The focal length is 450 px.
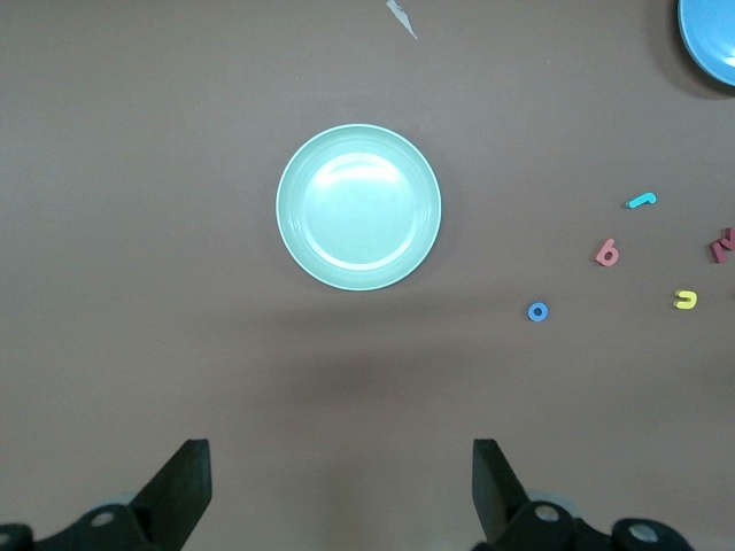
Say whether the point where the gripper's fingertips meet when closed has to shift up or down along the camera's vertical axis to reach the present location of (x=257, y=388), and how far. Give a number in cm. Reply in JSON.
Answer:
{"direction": "down", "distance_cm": 8.1}

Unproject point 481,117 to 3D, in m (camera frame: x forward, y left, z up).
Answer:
(0.535, -0.133, 0.197)

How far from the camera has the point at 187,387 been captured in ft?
1.94

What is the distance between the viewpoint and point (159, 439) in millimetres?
603

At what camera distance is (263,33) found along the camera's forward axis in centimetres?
51.9

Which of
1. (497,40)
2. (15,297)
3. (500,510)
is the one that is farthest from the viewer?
(15,297)

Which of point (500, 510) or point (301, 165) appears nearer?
point (500, 510)

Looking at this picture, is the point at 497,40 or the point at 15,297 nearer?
the point at 497,40

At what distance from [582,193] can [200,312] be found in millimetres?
507

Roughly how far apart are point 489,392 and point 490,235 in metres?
0.21

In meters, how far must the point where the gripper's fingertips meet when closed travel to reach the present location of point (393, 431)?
0.46

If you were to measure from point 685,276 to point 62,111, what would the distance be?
0.80 m

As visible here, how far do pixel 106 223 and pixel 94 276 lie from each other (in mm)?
71

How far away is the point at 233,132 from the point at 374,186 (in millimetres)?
183

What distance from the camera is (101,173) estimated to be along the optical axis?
1.788ft

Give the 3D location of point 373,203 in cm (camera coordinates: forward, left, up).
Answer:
(54.5, -0.3, 9.4)

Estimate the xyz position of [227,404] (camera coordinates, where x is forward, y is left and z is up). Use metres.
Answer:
(0.595, 0.192, -0.166)

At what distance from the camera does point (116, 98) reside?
0.53m

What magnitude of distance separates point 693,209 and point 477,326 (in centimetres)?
30.6

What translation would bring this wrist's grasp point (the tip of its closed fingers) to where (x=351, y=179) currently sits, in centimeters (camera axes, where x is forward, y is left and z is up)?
(37.6, 1.3, 18.5)

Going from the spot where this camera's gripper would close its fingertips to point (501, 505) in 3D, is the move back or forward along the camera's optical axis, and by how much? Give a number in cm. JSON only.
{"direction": "back", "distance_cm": 4.8}

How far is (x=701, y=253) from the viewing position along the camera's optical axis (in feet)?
1.85

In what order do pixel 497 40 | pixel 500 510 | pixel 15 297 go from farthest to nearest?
pixel 15 297 → pixel 497 40 → pixel 500 510

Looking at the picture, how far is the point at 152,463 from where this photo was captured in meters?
0.61

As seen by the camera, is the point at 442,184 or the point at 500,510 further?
the point at 442,184

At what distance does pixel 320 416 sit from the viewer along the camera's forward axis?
598 mm

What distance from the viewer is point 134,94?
53.0 cm
